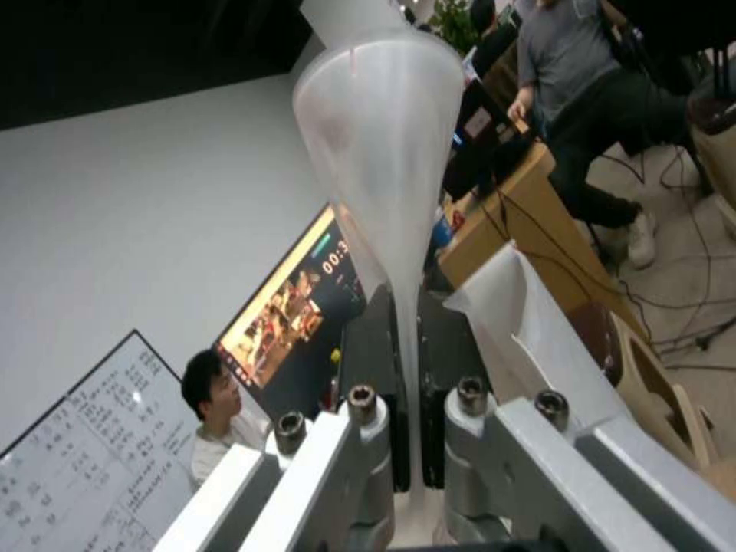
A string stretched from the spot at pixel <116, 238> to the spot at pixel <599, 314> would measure 2.959 meters.
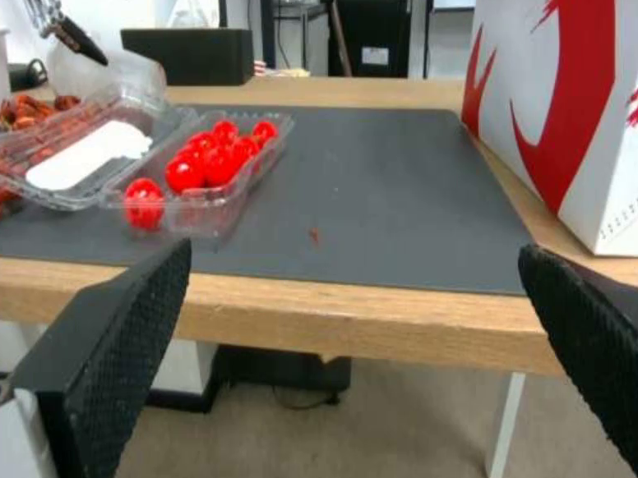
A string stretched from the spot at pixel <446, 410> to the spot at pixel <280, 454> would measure 0.492 meters.
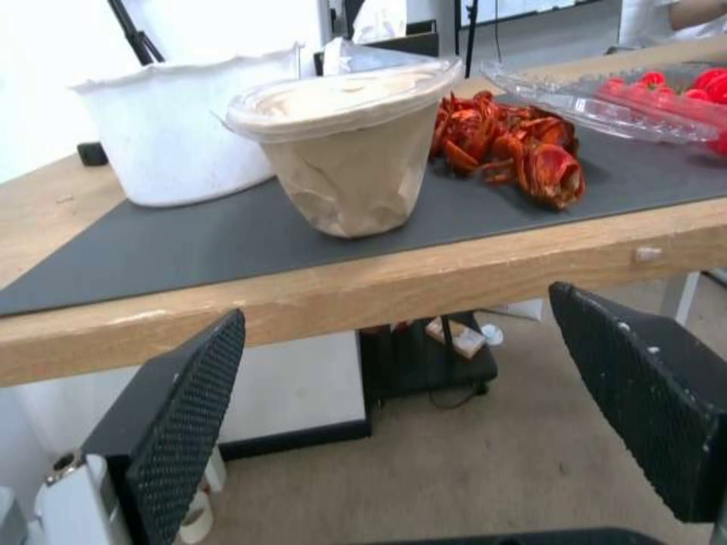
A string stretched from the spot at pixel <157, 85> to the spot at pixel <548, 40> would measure 2.883 meters.
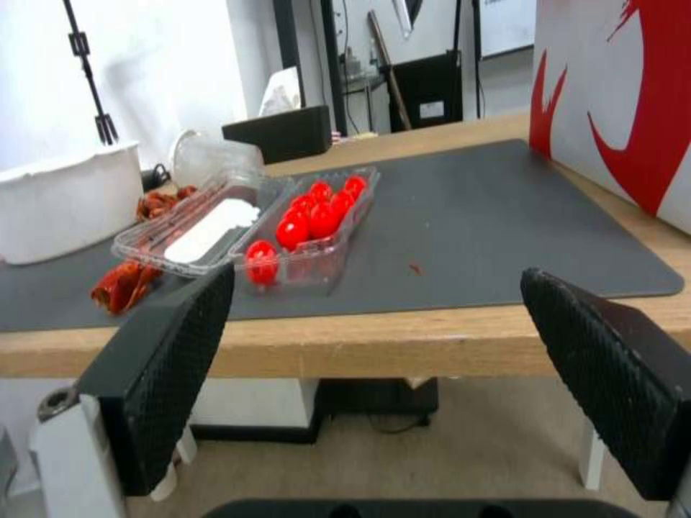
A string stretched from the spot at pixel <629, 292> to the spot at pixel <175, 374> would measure 0.237 meters.
